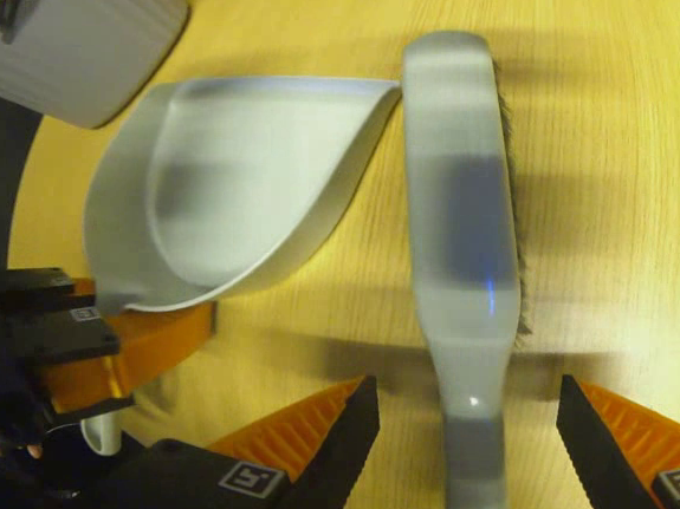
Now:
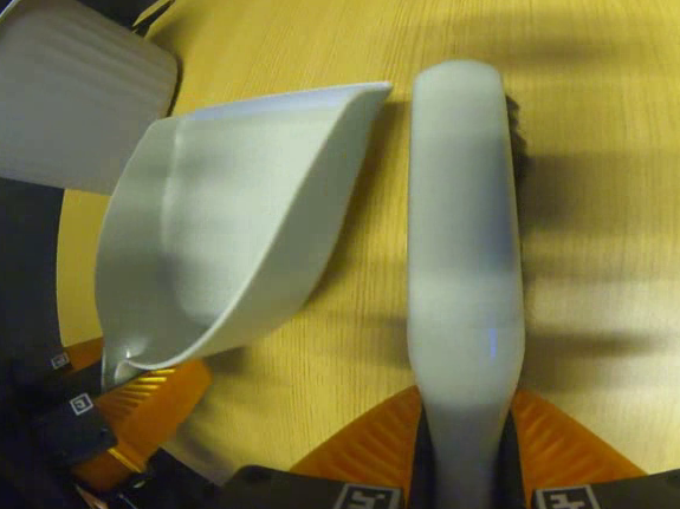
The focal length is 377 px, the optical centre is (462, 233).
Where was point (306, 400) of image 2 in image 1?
hidden
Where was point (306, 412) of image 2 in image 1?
hidden
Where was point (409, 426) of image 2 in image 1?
on the gripper
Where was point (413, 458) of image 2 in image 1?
on the gripper
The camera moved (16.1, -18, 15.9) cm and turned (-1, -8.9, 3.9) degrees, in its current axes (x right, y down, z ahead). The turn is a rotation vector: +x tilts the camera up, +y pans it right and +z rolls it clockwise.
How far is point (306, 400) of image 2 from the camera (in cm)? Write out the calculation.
Same point in image 1: hidden, so can't triangulate
Depth ~ 18.5 cm
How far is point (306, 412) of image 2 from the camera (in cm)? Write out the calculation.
Same point in image 1: hidden, so can't triangulate
Depth ~ 18.5 cm
